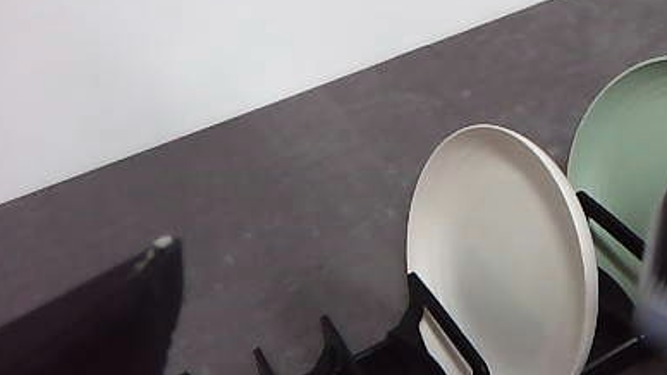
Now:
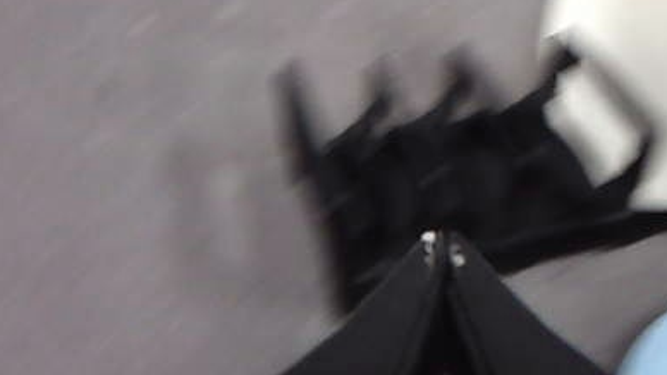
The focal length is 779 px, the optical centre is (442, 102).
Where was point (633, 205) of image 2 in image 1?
out of view
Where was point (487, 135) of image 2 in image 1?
[373, 364]
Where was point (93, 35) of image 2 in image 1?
hidden
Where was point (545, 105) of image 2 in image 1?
[414, 333]
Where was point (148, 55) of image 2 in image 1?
hidden
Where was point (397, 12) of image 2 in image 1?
[289, 241]
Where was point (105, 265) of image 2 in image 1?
out of view
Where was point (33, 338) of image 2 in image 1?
out of view
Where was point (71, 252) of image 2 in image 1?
out of view
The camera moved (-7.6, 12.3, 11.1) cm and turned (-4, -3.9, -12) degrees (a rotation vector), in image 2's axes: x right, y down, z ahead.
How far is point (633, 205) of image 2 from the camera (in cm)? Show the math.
Same point in image 1: out of view, so can't triangulate
Depth ~ 41.7 cm
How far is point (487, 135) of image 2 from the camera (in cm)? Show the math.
Same point in image 1: (373, 364)
Lens distortion: small
Without the rotation = (373, 364) rotated by (4, 3.9, 12) degrees = (381, 290)
Parallax in y = 290 - 135 = 155 px
Pixels from centre = 290 - 102 = 188 px
Depth = (focal length * move down - pixels from centre * move ahead) / parallax = (779 * 12.3 - 188 * 11.1) / 155 = (9581.7 - 2086.8) / 155 = 7494.9 / 155 = 48.4 cm
